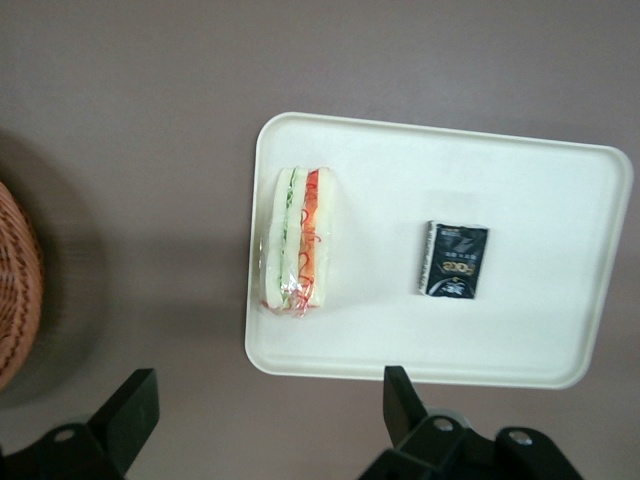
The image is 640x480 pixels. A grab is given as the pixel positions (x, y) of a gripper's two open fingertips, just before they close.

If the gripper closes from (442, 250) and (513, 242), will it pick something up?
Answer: No

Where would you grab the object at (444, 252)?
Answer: [[442, 298], [454, 216]]

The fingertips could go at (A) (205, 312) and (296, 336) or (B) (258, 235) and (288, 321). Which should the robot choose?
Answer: B

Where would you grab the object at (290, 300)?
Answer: [[242, 273], [349, 272]]

